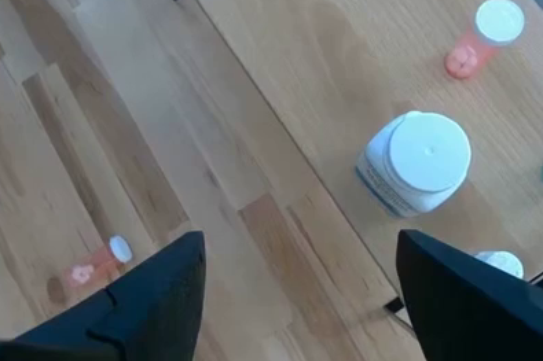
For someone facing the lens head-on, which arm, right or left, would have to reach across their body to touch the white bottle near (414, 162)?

Right.

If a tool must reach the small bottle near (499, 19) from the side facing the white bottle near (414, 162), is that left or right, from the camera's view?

Left.

